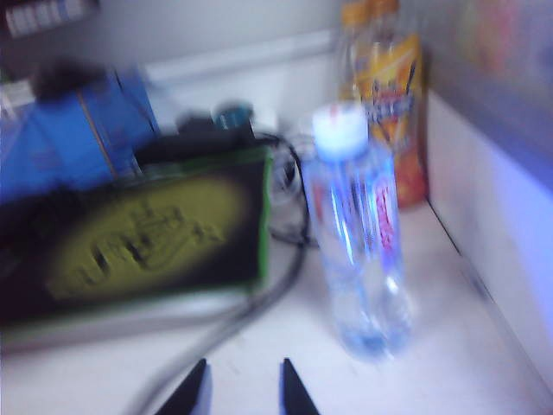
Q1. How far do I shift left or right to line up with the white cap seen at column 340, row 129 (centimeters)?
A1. From here, 3.9 centimeters right.

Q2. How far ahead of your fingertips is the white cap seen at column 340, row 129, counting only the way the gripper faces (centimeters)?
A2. Roughly 14.8 centimeters ahead of the tips.

